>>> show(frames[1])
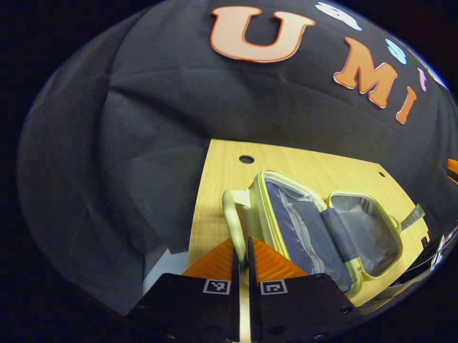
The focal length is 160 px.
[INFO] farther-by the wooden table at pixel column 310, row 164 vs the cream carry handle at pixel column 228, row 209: 42.9 centimeters
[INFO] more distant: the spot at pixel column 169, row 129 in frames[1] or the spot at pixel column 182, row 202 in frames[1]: the spot at pixel column 182, row 202 in frames[1]
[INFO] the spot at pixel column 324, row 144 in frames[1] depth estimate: 62.5 centimeters
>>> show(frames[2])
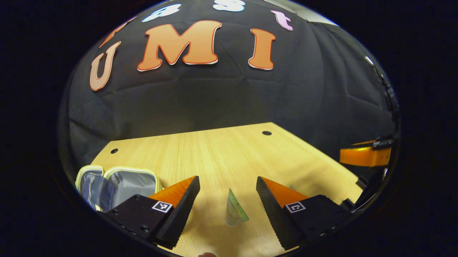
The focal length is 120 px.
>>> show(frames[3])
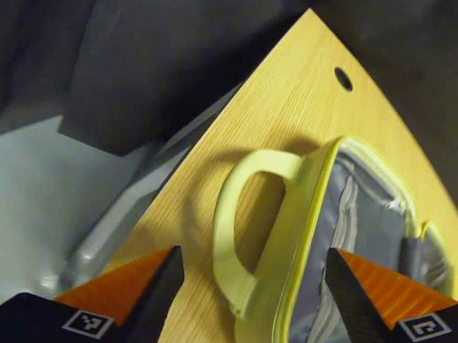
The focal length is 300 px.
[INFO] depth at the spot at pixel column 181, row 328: 18.7 centimeters
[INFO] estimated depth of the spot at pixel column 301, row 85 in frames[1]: 43.0 centimeters
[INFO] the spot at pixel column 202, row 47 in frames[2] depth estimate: 37.2 centimeters
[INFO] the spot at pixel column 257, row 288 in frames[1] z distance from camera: 6.2 centimeters
